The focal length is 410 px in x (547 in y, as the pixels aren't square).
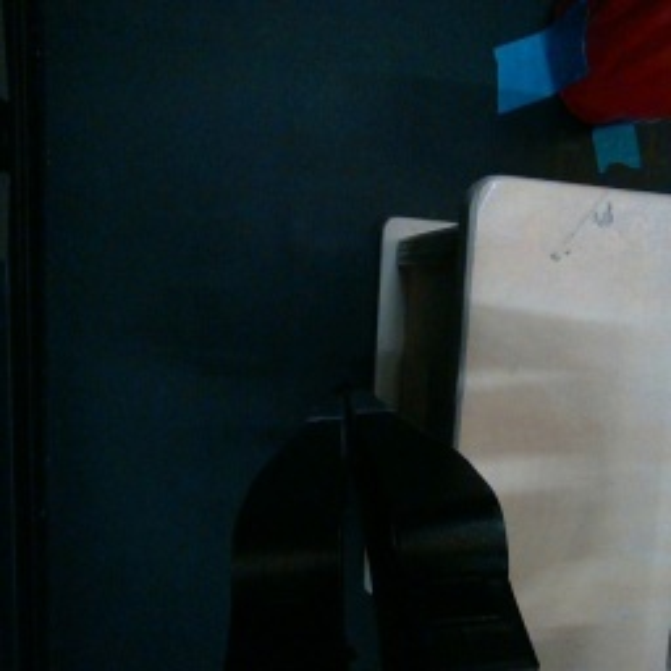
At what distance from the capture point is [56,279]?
202 millimetres

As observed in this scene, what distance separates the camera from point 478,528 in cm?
7.2

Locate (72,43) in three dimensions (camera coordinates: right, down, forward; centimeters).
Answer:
(-12.5, -10.5, 19.0)

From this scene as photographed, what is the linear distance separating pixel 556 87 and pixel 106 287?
249mm

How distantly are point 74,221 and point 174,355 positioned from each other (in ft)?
0.22

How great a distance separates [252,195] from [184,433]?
100 millimetres

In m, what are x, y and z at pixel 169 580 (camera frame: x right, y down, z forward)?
(-0.093, 0.099, 0.223)

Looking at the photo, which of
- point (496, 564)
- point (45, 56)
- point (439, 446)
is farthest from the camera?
point (45, 56)

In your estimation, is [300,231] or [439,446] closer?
[439,446]

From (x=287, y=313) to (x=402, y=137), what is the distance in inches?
3.59

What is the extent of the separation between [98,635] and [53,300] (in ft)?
0.46

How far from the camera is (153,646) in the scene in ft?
0.74

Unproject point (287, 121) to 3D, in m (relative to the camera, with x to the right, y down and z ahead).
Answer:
(-0.025, -0.082, 0.203)

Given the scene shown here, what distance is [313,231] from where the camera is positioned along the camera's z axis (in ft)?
0.70

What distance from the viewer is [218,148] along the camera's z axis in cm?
20.1

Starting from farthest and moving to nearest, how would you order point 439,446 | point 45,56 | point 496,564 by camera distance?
point 45,56 > point 439,446 > point 496,564

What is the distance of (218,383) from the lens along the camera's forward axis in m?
0.22

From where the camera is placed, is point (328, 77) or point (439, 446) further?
point (328, 77)

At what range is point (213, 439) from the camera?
0.22 metres

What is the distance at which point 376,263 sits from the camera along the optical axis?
21.8 centimetres

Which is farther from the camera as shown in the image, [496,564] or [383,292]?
[383,292]

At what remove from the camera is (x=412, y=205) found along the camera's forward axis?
0.21 metres

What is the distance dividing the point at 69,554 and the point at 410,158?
0.24m
